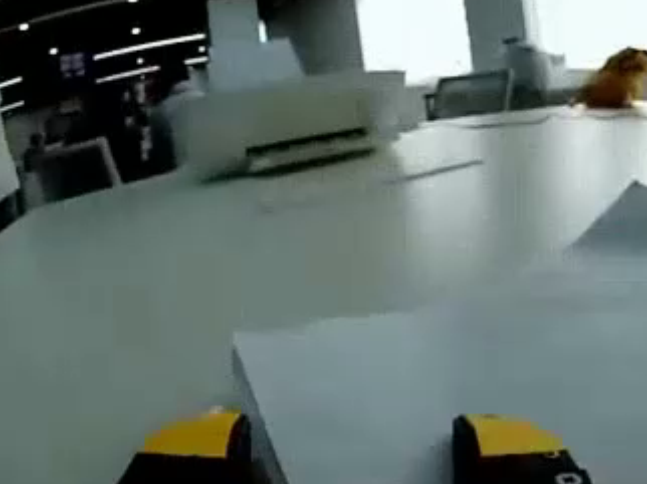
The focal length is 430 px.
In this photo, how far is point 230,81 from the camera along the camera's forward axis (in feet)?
2.999

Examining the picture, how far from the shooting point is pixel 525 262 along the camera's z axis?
0.227m

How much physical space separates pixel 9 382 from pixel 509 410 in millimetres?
231

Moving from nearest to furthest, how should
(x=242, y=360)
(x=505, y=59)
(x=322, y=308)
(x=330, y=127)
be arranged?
(x=242, y=360), (x=322, y=308), (x=330, y=127), (x=505, y=59)

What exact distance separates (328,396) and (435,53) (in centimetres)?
380.1

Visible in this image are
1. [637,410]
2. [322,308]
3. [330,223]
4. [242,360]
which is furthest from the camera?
[330,223]

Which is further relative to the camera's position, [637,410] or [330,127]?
[330,127]

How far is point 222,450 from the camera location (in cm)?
9.5

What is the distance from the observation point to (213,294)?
10.03 inches

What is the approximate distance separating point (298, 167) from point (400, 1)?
3.674 m

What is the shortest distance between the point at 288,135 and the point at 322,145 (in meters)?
0.066

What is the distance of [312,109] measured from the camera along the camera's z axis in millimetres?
745

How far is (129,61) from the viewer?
209.30 inches

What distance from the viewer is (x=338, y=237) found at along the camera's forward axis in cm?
31.9

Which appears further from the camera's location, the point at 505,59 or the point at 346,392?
the point at 505,59

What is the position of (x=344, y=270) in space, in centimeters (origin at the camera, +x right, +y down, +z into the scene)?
(1.3, 1.7, 26.2)

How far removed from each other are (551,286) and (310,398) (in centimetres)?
13.3

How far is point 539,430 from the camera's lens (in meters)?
0.088

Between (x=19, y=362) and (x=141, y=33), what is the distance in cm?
644.7

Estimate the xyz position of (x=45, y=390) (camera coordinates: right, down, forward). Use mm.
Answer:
(-136, 73, 164)

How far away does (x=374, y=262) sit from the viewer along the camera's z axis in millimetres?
265

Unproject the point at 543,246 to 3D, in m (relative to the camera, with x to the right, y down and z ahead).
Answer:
(0.138, 0.004, 0.242)

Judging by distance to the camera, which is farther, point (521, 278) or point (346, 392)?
point (521, 278)
